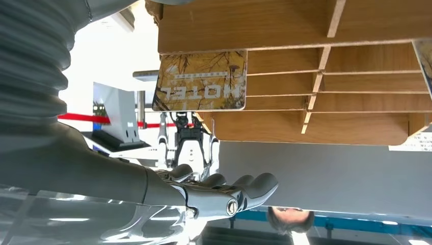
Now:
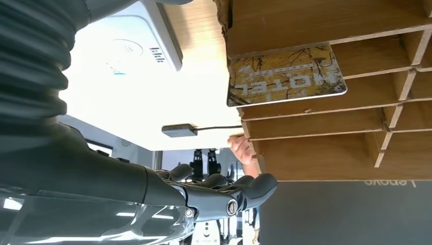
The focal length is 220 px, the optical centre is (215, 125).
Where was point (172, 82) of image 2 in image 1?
[129, 37]
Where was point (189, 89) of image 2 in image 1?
[148, 43]
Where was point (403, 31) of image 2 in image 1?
[306, 46]
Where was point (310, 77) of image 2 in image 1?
[221, 88]
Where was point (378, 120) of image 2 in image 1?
[302, 100]
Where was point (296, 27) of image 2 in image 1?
[220, 28]
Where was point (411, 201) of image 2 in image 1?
[339, 149]
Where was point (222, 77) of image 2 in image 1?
hidden
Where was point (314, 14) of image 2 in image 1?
[237, 15]
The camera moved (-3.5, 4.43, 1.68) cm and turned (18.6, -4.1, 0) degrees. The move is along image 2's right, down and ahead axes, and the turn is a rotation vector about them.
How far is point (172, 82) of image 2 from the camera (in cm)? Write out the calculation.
In image 1: (129, 37)
Lens distortion: small
Without the rotation = (129, 37) rotated by (-18.6, 4.1, 0) degrees = (152, 114)
Parallax in y = 114 − 82 = 32 px
Pixels from centre = 114 − 125 = -11 px
Depth = (focal length × move down − pixels from centre × move ahead) / parallax = (220 × 4.43 − (-11) × 1.68) / 32 = (974.6 − (-18.48)) / 32 = 993.08 / 32 = 31.0 cm
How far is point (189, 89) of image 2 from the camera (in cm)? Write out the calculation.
In image 1: (148, 43)
Lens distortion: small
Without the rotation = (148, 43) rotated by (-18.6, 4.1, 0) degrees = (169, 119)
Parallax in y = 119 − 89 = 30 px
Pixels from centre = 119 − 125 = -6 px
Depth = (focal length × move down − pixels from centre × move ahead) / parallax = (220 × 4.43 − (-6) × 1.68) / 30 = (974.6 − (-10.08)) / 30 = 984.68 / 30 = 32.8 cm
